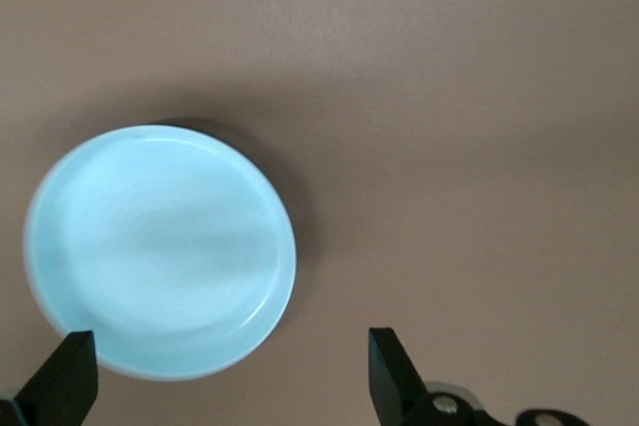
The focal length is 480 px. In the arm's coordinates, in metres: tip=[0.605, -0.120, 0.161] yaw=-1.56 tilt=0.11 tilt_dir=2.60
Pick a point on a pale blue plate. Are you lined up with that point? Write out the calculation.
Pale blue plate: pixel (160, 250)
Going straight down, the gripper lands at: (258, 202)
Error right in the picture: about -0.071 m
Error up in the picture: about -0.036 m
Picture right, in the arm's axes = (cos(yaw), sin(yaw)) = (cos(-1.56), sin(-1.56)) = (0.011, -1.000)
Picture up, in the arm's axes = (-sin(yaw), cos(yaw)) = (1.000, 0.011)
Move = error right * picture right + error up * picture up = -0.071 * (0.011, -1.000) + (-0.036) * (1.000, 0.011) = (-0.037, 0.071) m
New position = tip + move = (0.605, -0.120) + (-0.037, 0.071) = (0.568, -0.049) m
Distance to move = sqrt((-0.037)^2 + 0.071^2) = 0.080 m
Lined up (within 0.02 m)? 0.080 >= 0.02, so no
